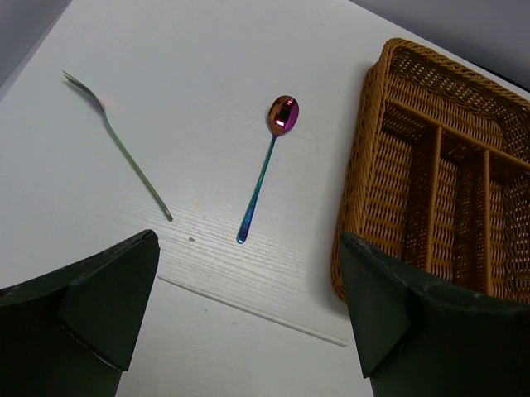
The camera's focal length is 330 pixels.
Please say whether the tray located at (x=448, y=200) lies to the right of the robot's hand. (yes/no)
Yes.

The iridescent purple spoon located at (x=284, y=111) is on the left or the right of the end effector? Use a full sentence.
Relative to the end effector, the iridescent purple spoon located at (x=284, y=111) falls on the right.

Would the hand remain short of the iridescent purple spoon located at (x=284, y=111) following a 40 centimetres forward move along its axis? (yes/no)
No.

if the hand moves 60 centimetres straight ahead, does it still fall short of the tray located at (x=448, y=200)
(yes/no)
No.

